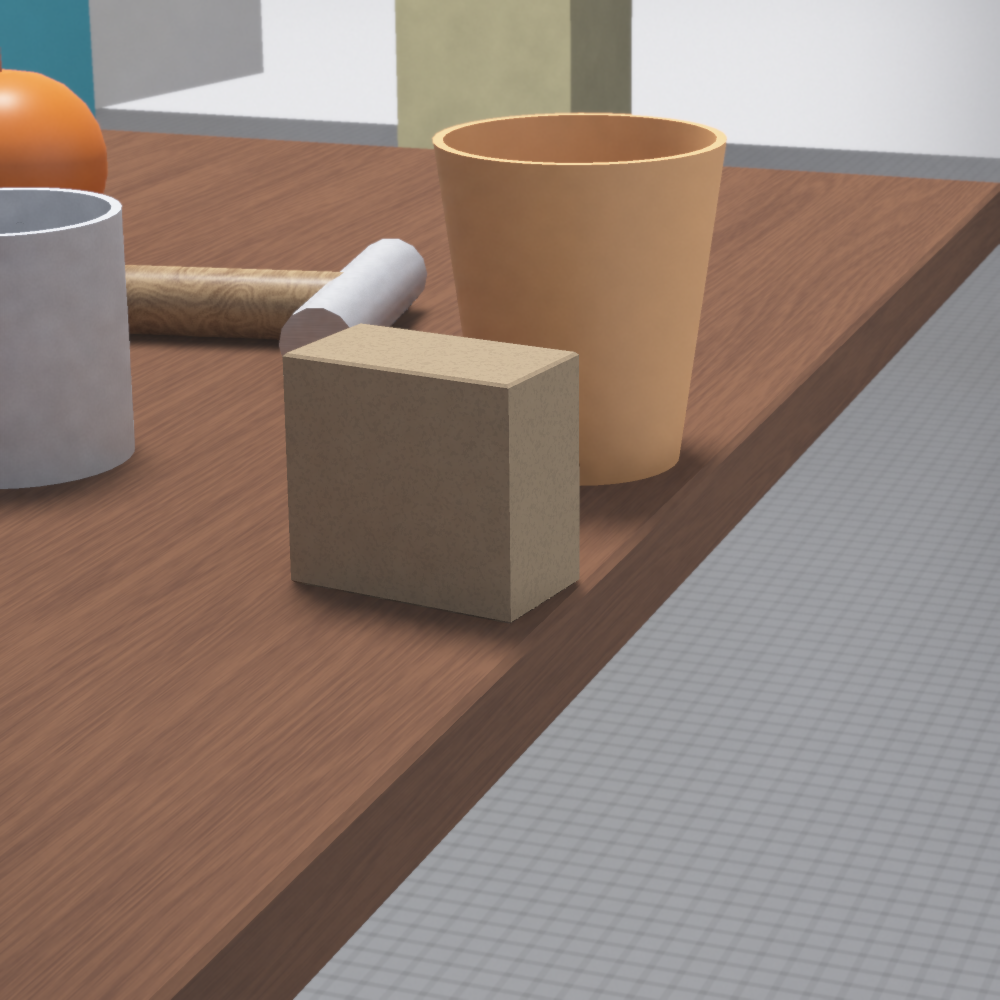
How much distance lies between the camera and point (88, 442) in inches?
30.49

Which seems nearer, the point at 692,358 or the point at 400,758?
the point at 400,758

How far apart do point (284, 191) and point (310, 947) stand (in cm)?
70.4

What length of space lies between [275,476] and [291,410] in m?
0.108

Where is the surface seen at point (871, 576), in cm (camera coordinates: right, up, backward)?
(40.7, -8.4, -283.2)

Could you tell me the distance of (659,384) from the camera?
2.490ft

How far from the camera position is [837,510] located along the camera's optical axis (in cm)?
305.2

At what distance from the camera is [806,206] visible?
3.771 feet

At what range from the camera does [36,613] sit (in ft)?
2.184

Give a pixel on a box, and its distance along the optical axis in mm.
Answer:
(433, 469), 652 mm

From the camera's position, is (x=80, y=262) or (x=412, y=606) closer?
(x=412, y=606)

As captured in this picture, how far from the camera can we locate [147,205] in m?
1.168

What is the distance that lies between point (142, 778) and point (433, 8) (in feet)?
8.677

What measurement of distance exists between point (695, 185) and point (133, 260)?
0.381 m

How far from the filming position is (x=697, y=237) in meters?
0.749

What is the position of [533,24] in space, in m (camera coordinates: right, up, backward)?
(0.040, 0.568, -3.088)

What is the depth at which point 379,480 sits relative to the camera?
0.662 m

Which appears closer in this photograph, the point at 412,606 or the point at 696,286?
the point at 412,606

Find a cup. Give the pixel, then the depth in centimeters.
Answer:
(590, 262), 73.4 centimeters
